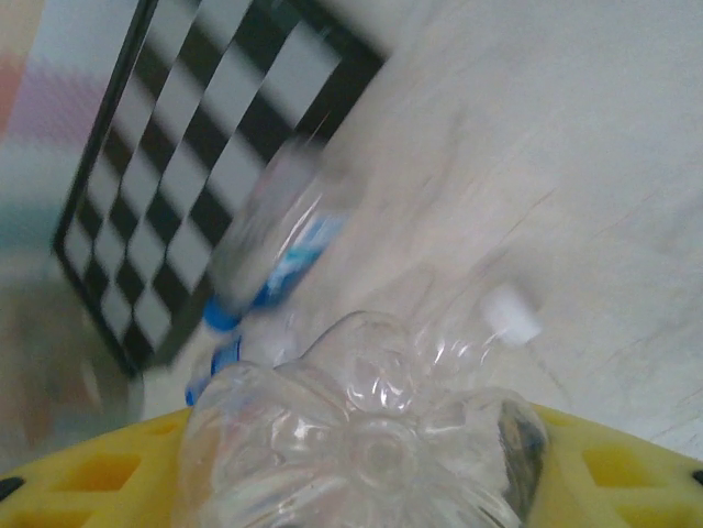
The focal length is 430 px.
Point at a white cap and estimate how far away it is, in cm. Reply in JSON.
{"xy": [506, 310], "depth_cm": 21.9}
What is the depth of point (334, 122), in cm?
28.4
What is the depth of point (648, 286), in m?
0.211
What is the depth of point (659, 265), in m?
0.208
